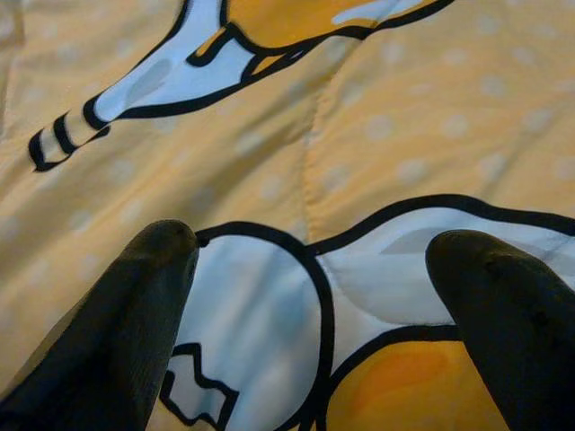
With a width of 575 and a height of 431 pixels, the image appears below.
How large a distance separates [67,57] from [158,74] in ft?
0.171

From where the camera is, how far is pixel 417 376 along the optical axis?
134 mm

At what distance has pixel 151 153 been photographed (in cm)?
16.3

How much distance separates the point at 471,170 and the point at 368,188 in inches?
1.52

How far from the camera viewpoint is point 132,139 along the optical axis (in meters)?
0.166

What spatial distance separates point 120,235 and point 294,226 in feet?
0.246

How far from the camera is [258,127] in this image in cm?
16.0

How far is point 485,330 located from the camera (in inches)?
3.11

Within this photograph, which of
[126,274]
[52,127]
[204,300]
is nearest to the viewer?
[126,274]

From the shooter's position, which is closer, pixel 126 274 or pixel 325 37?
pixel 126 274

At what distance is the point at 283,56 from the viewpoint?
0.171 metres

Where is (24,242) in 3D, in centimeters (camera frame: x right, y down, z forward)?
(-11.7, 1.3, 16.5)

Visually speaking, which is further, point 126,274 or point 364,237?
point 364,237

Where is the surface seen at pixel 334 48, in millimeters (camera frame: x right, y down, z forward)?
(23, -77, 169)

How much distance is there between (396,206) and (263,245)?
0.055 meters

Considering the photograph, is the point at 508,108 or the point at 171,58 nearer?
the point at 508,108

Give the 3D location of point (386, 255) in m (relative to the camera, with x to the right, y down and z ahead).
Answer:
(0.038, 0.016, 0.139)

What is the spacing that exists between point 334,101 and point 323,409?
0.128 metres

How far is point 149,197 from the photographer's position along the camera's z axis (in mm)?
158

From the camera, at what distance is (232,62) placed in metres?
0.174

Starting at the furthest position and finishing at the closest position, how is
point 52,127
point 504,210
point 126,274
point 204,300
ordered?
1. point 52,127
2. point 204,300
3. point 504,210
4. point 126,274

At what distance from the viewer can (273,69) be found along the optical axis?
16.9 cm

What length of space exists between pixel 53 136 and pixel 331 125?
0.132 meters
